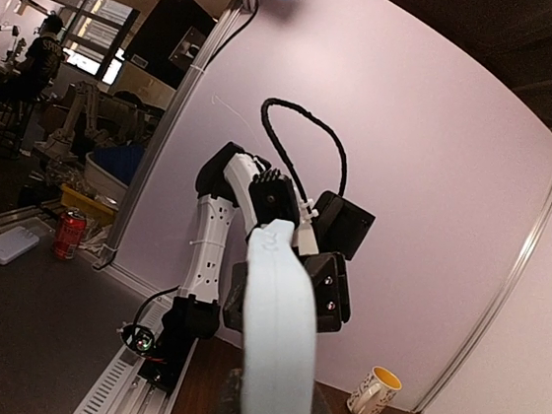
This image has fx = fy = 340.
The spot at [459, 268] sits 804 millimeters from the camera.
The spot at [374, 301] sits 806 millimeters from the camera.
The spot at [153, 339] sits 604 millimeters from the camera.
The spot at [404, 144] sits 751 millimeters from the camera.
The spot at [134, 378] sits 481 millimeters from the camera.
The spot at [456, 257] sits 799 millimeters from the camera.
